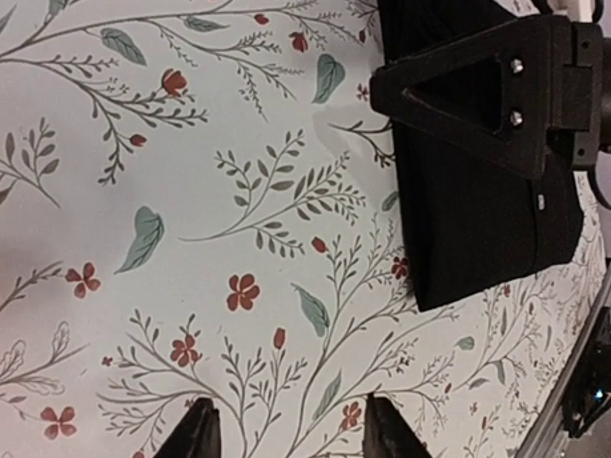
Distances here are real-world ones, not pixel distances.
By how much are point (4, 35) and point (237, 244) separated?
128 millimetres

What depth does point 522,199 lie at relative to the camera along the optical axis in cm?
35.7

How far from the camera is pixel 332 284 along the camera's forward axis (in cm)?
22.5

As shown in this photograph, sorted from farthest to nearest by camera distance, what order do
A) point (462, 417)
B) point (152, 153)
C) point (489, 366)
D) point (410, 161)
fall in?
point (489, 366)
point (462, 417)
point (410, 161)
point (152, 153)

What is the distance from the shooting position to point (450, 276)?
0.284 metres

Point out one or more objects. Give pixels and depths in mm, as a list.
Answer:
- black shirt (470, 207): 301 mm

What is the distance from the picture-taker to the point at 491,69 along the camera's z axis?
176 mm

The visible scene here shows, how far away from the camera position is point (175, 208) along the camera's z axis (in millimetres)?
175

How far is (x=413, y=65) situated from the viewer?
6.84 inches

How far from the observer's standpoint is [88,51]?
153 mm

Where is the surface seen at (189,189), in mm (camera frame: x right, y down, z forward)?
(-47, -16, 180)

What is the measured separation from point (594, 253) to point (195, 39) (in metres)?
0.567

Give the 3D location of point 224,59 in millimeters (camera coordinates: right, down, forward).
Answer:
(-37, -76, 193)

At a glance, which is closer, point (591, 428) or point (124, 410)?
point (124, 410)

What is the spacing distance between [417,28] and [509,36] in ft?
0.429

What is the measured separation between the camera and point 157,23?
17.2 centimetres

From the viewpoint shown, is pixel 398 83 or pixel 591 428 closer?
pixel 398 83

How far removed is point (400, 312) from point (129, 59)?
19.4 centimetres
